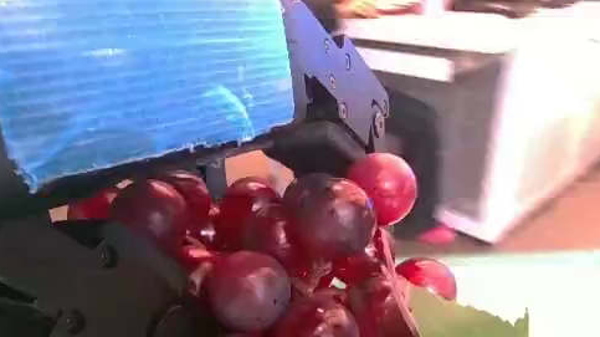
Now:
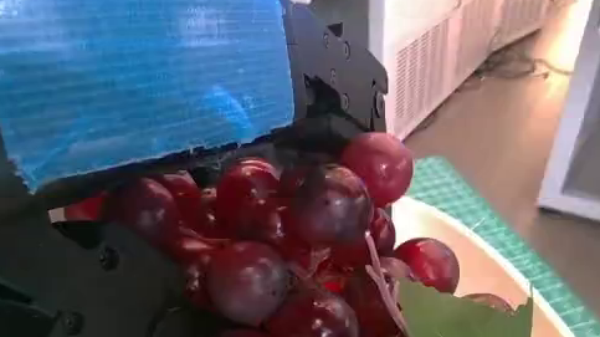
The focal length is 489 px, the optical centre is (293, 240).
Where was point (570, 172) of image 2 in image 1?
out of view
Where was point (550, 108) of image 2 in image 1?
out of view
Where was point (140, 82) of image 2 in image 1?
moved
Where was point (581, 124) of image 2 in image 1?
out of view
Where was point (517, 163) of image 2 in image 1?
out of view
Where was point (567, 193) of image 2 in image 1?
out of view
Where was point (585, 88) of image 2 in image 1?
out of view
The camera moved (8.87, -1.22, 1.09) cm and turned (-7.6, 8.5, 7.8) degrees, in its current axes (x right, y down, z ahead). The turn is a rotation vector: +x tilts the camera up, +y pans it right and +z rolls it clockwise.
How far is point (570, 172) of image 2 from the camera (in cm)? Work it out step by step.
Same point in image 1: out of view, so can't triangulate
Depth by eye ≈ 139.8 cm
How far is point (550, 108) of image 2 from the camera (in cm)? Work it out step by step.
Same point in image 1: out of view, so can't triangulate
Depth by eye ≈ 198.3 cm
